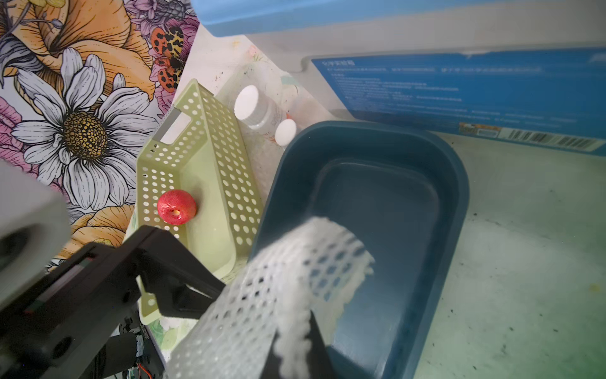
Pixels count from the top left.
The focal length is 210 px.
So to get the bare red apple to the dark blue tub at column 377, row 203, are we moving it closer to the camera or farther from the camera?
Closer
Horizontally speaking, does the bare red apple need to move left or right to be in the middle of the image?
Right
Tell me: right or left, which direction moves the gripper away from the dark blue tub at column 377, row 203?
Left
